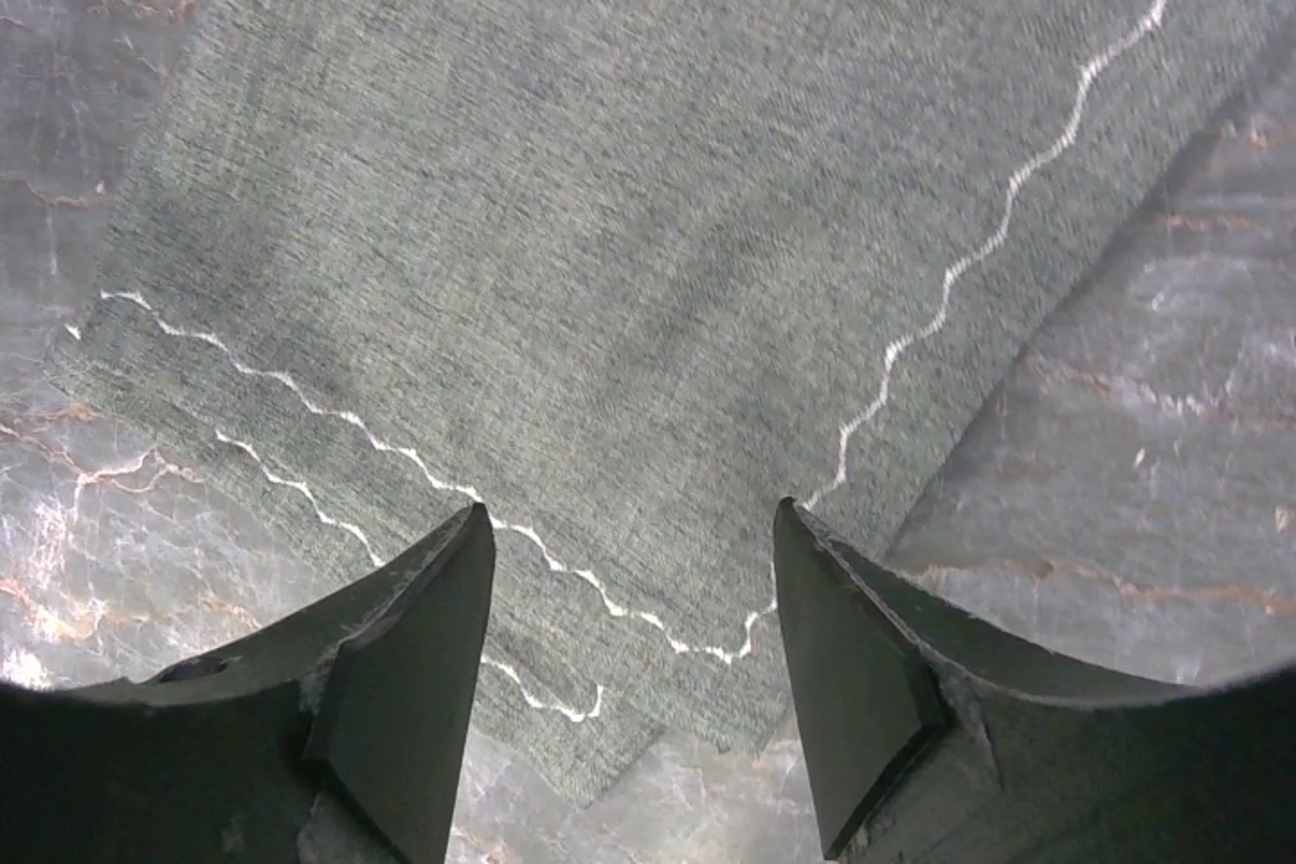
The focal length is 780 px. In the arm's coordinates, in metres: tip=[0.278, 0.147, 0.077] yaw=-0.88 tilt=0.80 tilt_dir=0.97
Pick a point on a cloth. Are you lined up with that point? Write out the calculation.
Cloth: pixel (614, 265)
Where the gripper would land if it went straight down: (704, 465)
Error right in the picture ≈ -0.025 m
Error up in the picture ≈ 0.056 m
Picture right, in the arm's axes = (cos(yaw), sin(yaw)) = (cos(-0.88), sin(-0.88)) = (0.637, -0.771)
Picture up, in the arm's axes = (-sin(yaw), cos(yaw)) = (0.771, 0.637)
Move = error right * picture right + error up * picture up = -0.025 * (0.637, -0.771) + 0.056 * (0.771, 0.637) = (0.027, 0.055) m
New position = tip + move = (0.278, 0.147) + (0.027, 0.055) = (0.305, 0.202) m
Distance to move = sqrt(0.027^2 + 0.055^2) = 0.061 m
Lined up (within 0.02 m)? 0.061 >= 0.02, so no
